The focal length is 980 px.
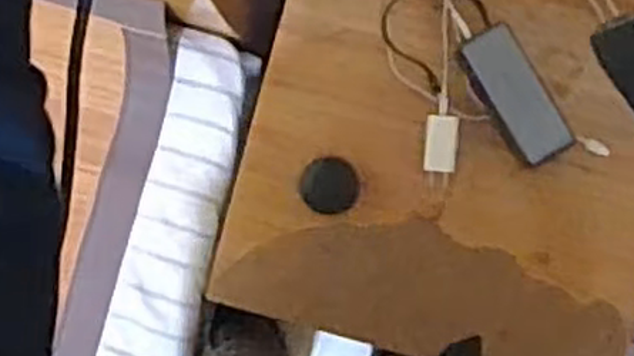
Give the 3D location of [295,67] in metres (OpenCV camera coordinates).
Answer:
(-0.020, -0.102, 0.910)

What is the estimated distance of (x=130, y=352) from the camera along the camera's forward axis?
3.142 feet

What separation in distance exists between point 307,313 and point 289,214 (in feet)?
0.311

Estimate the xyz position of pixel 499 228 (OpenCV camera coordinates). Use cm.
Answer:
(16.6, 4.6, 89.2)

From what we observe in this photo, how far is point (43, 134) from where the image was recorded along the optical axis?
313 mm

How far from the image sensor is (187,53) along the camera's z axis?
37.41 inches

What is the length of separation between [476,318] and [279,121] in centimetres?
25.8

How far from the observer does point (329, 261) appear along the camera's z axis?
910 millimetres

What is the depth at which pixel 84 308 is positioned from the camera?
94.7cm

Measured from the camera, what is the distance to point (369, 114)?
89.9 cm

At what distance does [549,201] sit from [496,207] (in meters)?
0.047

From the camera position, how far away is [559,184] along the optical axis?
87.3cm

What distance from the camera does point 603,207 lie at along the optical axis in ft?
2.861

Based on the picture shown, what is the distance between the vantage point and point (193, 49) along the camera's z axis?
0.952 meters

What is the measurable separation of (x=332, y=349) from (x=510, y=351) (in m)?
0.518

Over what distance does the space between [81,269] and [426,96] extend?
1.198 feet

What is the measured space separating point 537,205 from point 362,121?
6.92 inches

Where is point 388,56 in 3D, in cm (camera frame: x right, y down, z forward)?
(6.5, -11.1, 89.2)
